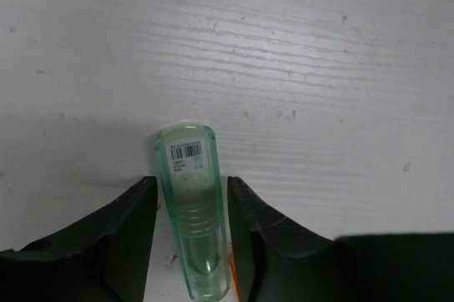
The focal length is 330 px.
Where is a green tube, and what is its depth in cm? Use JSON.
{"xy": [186, 150], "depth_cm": 13.8}
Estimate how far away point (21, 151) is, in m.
0.14
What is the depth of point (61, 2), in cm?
13.8
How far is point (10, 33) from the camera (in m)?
0.14
